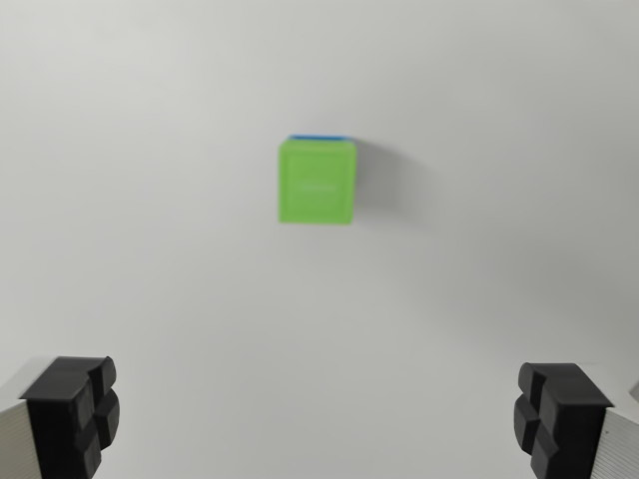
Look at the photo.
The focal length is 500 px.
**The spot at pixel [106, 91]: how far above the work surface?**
It's 0.0 inches up.

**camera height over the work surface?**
It's 18.0 inches up.

